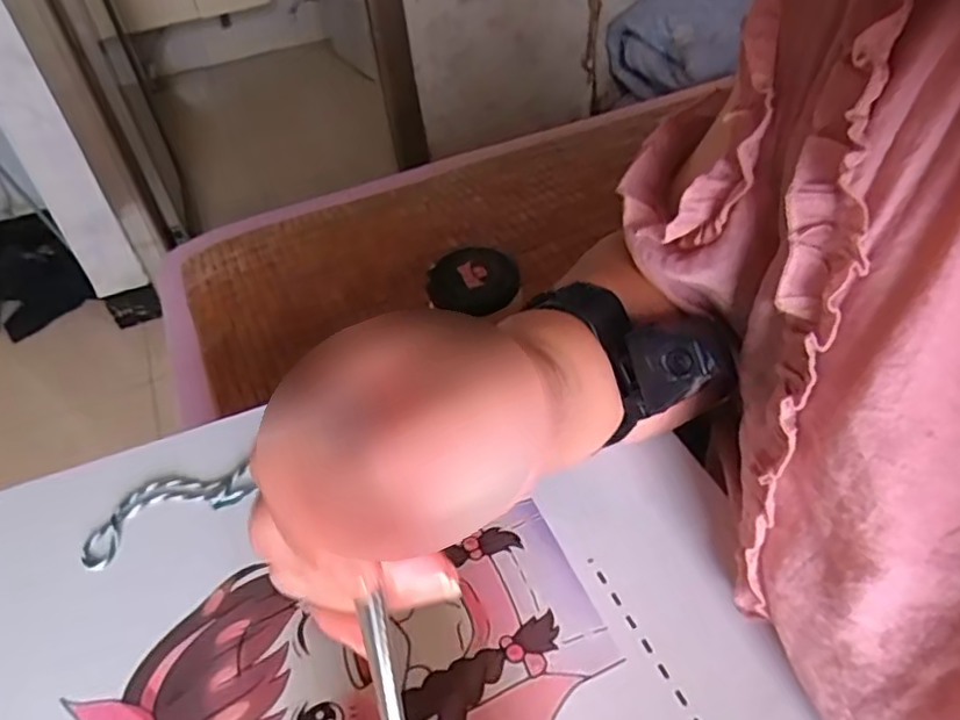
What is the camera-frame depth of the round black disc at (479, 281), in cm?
62.6
